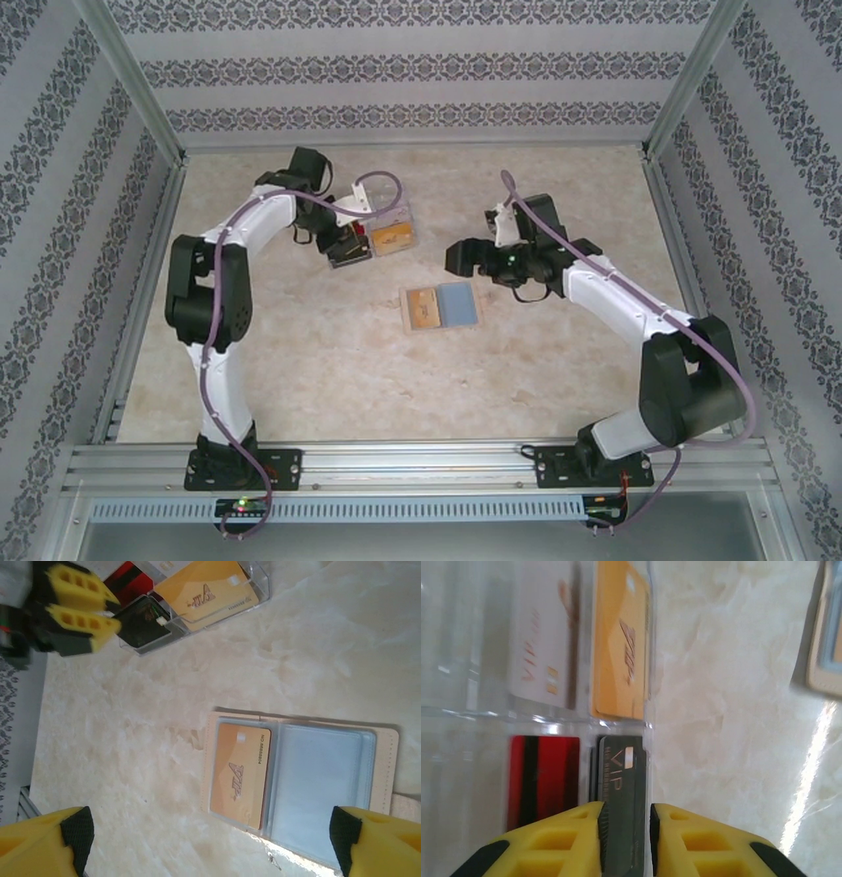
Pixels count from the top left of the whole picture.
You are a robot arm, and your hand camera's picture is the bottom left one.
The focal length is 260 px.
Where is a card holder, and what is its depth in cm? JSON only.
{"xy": [388, 758], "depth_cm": 16.8}
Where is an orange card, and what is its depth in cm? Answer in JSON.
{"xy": [240, 772], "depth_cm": 23.3}
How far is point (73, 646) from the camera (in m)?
0.242
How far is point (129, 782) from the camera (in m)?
0.356
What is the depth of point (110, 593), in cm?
25.5
